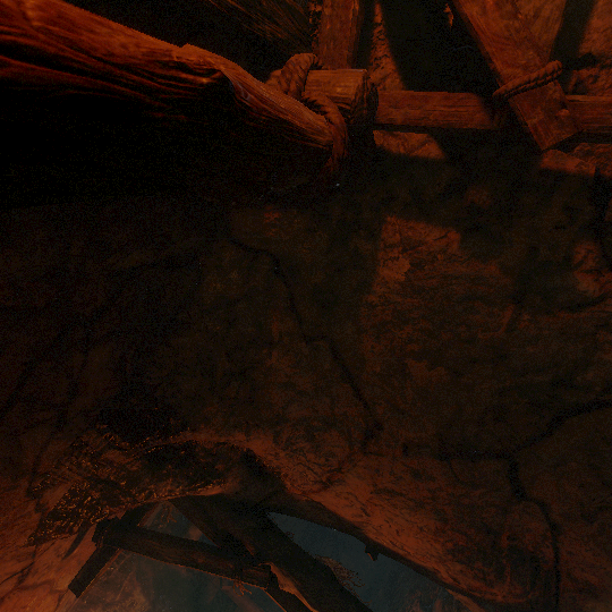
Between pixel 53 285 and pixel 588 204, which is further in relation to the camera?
pixel 588 204

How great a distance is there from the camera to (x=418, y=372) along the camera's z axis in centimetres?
290

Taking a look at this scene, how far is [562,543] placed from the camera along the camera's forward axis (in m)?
3.21

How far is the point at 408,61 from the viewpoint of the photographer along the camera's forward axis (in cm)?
229

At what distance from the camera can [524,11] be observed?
5.91 ft

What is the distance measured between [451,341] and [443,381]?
1.11ft

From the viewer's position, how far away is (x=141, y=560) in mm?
6916

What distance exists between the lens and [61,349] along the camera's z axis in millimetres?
2046

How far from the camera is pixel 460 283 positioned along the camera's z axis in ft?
8.38

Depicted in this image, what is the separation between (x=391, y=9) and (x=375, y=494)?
3707 millimetres

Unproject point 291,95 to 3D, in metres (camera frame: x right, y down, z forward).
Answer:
(-0.07, -1.03, 1.73)

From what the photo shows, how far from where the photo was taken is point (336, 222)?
263cm

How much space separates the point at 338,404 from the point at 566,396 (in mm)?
1699

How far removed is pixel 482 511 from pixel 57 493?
11.7ft

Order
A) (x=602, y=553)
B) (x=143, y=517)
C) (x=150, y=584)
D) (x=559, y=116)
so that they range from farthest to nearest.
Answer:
(x=150, y=584), (x=143, y=517), (x=602, y=553), (x=559, y=116)

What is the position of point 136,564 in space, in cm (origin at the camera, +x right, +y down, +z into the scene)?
(-304, 462, 663)

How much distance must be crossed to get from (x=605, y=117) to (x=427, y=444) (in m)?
2.52

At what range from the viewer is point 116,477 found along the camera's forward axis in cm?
344

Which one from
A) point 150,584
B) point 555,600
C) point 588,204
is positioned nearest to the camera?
point 588,204

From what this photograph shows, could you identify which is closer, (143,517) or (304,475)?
(304,475)

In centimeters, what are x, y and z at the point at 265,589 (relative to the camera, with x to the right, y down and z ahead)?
(-42, 289, 383)

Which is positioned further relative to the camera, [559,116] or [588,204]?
[588,204]

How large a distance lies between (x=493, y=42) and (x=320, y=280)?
1.77 metres
